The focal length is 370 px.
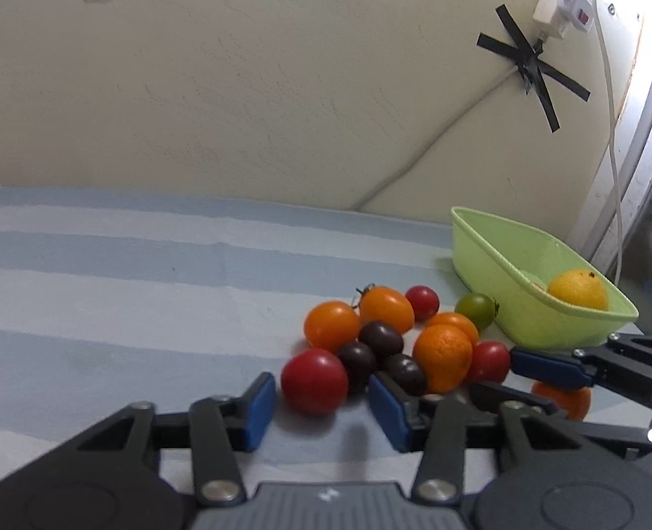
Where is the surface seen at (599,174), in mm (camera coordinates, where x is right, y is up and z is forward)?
(493, 177, 513)

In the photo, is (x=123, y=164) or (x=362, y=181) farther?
(x=362, y=181)

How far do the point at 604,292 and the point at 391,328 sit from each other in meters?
0.225

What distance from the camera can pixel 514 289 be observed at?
0.247m

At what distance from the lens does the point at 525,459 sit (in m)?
0.061

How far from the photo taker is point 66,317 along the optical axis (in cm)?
17.1

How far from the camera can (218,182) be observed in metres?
0.392

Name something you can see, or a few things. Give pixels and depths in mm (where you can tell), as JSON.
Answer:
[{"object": "mandarin", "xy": [442, 356], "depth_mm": 180}, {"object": "green tomato", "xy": [478, 305], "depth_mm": 250}, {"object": "red tomato", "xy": [315, 387], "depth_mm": 154}, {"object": "basket", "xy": [490, 247]}]

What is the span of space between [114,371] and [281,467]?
9.4 cm

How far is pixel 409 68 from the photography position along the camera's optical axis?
368 millimetres

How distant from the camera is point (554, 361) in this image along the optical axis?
0.560 feet

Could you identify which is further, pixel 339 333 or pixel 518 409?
pixel 339 333

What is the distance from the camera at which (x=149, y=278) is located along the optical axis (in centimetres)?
22.3

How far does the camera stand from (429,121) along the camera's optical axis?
0.410m

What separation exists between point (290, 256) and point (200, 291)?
8.9 centimetres

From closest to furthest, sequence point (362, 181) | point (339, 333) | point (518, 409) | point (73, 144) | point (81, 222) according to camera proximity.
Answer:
1. point (518, 409)
2. point (339, 333)
3. point (81, 222)
4. point (73, 144)
5. point (362, 181)

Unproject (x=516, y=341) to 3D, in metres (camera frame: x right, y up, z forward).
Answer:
(0.152, -0.058, 0.258)

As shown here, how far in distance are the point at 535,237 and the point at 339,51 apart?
1.006ft
